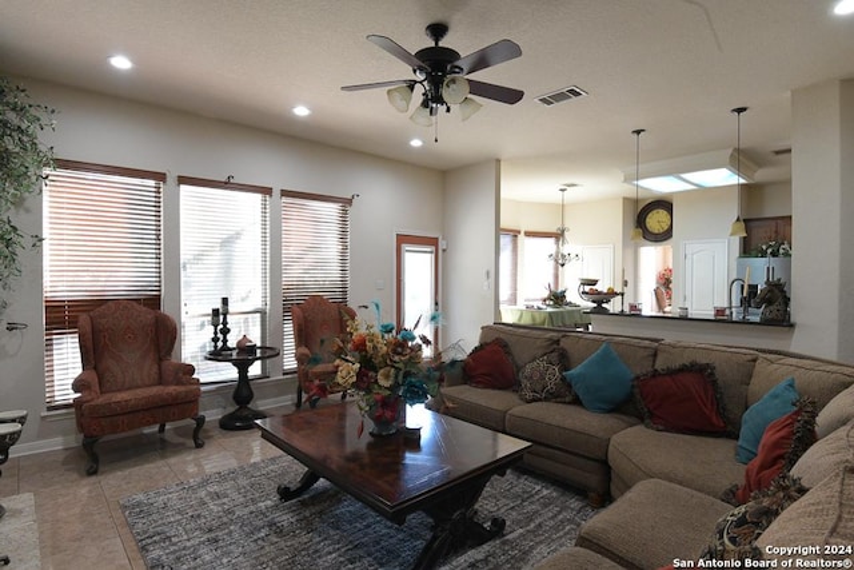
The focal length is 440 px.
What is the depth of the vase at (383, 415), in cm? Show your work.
Edges: (387, 395), (387, 436)
True size ~ 22.1 cm
Size in pixels = 436 - 395 = 41 px
Depth = focal length * true size / size in pixels = 440 * 22.1 / 41 = 237.2 cm
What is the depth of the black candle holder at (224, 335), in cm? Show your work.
Edges: (223, 314), (225, 350)
True size ~ 36.4 cm
Size in pixels = sqrt((225 - 223)**2 + (350 - 314)**2) = 36 px
Depth = focal length * true size / size in pixels = 440 * 36.4 / 36 = 444.9 cm
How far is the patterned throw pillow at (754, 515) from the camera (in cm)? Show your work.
Edges: (786, 474), (718, 567)
True size ~ 27.1 cm
Size in pixels = sqrt((786 - 718)**2 + (567 - 474)**2) = 115 px
Depth = focal length * true size / size in pixels = 440 * 27.1 / 115 = 103.7 cm
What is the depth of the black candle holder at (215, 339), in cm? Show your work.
Edges: (215, 324), (215, 351)
True size ~ 26.1 cm
Size in pixels = 351 - 324 = 27 px
Depth = focal length * true size / size in pixels = 440 * 26.1 / 27 = 425.3 cm
